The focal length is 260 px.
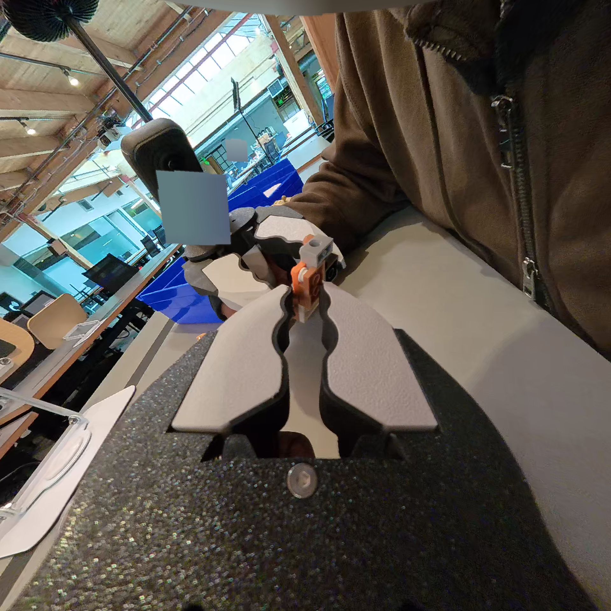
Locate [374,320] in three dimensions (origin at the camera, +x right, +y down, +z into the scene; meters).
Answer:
(0.027, 0.006, 0.100)

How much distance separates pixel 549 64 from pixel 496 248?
122mm

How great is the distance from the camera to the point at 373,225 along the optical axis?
39.2 cm

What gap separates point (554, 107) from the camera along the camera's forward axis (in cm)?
9.9

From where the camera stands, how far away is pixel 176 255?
2959mm

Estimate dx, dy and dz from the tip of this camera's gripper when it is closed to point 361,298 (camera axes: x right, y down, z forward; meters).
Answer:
(0.066, 0.001, 0.158)

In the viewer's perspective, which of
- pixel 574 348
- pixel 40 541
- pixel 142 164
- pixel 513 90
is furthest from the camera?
pixel 40 541

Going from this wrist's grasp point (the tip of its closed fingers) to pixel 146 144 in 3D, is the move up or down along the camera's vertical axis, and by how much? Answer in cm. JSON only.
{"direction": "up", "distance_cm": 9.9}

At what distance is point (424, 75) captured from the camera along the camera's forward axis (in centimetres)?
15.9

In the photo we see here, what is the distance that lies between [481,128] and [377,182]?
0.206 metres

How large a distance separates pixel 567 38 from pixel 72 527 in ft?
0.604

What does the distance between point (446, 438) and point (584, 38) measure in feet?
0.426

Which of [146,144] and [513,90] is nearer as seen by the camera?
[513,90]

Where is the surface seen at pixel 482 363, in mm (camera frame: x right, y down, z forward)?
(124, 40, 179)

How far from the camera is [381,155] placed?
312 millimetres

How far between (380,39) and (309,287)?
20.6 centimetres

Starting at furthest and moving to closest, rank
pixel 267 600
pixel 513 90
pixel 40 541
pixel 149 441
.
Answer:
pixel 40 541
pixel 513 90
pixel 149 441
pixel 267 600

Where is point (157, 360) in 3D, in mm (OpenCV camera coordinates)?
(-294, 109, 510)

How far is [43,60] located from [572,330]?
5.820m

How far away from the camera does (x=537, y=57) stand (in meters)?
0.092

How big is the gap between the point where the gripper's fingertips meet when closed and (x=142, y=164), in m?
0.148

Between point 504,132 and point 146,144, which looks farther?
point 146,144

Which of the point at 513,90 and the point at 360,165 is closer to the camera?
the point at 513,90

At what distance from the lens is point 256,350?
0.086 m

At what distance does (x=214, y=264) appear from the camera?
19.4 centimetres

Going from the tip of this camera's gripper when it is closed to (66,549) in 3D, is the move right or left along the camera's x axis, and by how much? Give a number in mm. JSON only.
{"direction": "left", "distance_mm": 41}

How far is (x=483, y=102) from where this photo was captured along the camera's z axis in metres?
0.127
